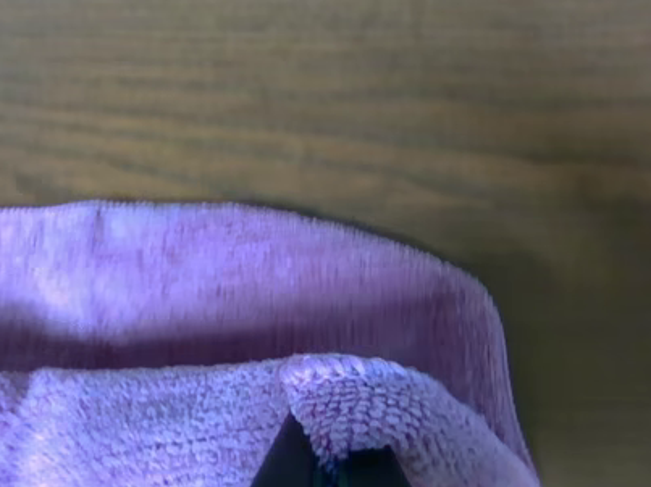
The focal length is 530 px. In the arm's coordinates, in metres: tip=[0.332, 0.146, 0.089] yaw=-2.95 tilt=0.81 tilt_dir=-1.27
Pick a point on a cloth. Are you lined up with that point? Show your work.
Cloth: pixel (162, 299)
Going straight down, the gripper lands at: (354, 446)
Gap right in the image ~ -0.074 m
Gap up in the image ~ 0.053 m
Image right, in the arm's axes = (cos(yaw), sin(yaw)) = (cos(-2.95), sin(-2.95)) = (-0.982, -0.190)
Image up, in the arm's axes = (-sin(yaw), cos(yaw)) = (0.190, -0.982)
Move = gap right * image right + gap up * image up = -0.074 * (-0.982, -0.190) + 0.053 * (0.190, -0.982) = (0.083, -0.038) m
Goal = tip + move = (0.332, 0.146) + (0.083, -0.038) = (0.415, 0.108) m
Distance to move = sqrt(0.083**2 + (-0.038)**2) = 0.091 m
Lined up (within 0.02 m)? 0.091 >= 0.02, so no
